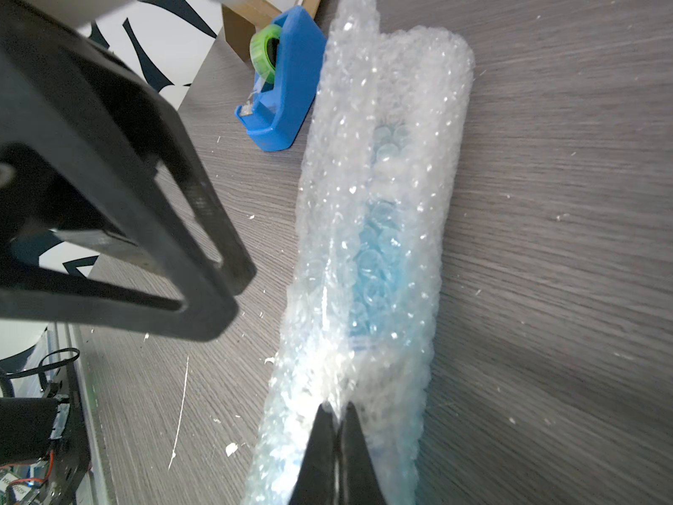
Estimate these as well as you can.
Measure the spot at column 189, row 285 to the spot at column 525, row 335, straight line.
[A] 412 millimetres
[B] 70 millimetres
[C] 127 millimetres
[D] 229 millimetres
C

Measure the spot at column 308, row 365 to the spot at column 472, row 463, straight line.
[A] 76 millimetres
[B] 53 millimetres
A

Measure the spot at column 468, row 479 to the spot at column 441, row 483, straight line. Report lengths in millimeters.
12 millimetres

